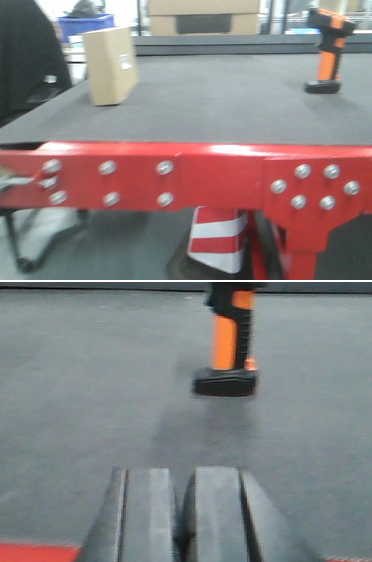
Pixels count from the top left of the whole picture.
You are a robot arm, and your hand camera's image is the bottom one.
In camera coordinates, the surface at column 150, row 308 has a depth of 1012 millimeters.
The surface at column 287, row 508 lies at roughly 411 millimeters from the camera.
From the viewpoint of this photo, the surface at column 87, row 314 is 983 millimeters away.
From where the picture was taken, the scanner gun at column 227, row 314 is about 545 millimeters away.
